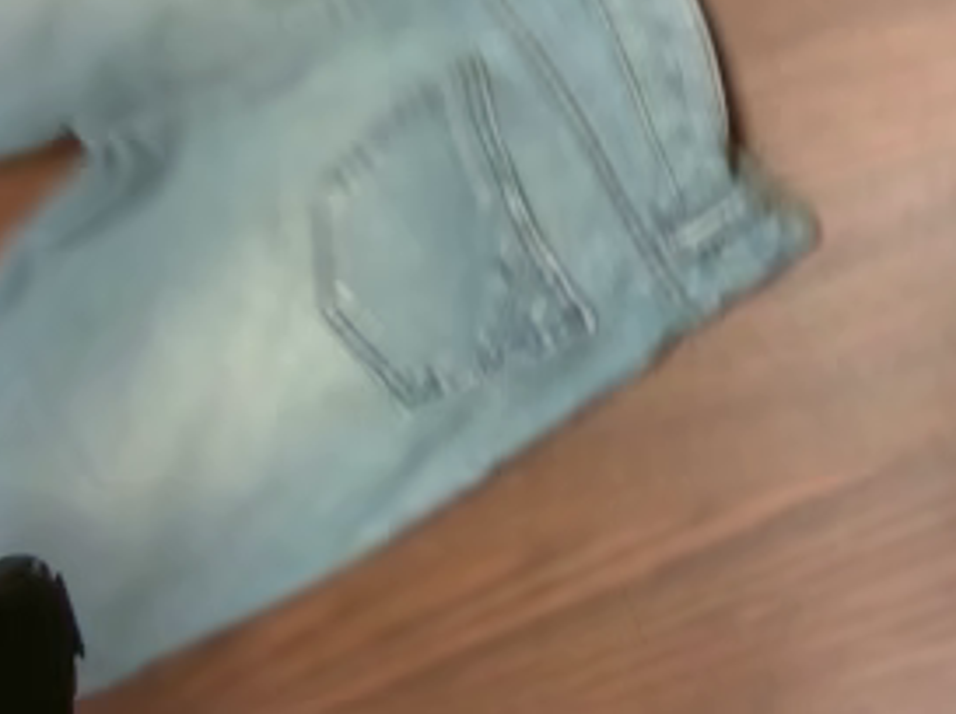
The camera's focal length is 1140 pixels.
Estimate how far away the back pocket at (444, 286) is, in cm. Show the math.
Real size ≈ 12.7 cm
Opposite edges: (378, 128), (483, 380)
Apparent size = sqrt((483 - 378)^2 + (380 - 128)^2) = 273 px
Distance = focal length * real size / apparent size = 1140 * 12.7 / 273 = 53.0 cm
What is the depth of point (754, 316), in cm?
46.3
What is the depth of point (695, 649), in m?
0.47
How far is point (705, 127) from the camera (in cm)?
47.1
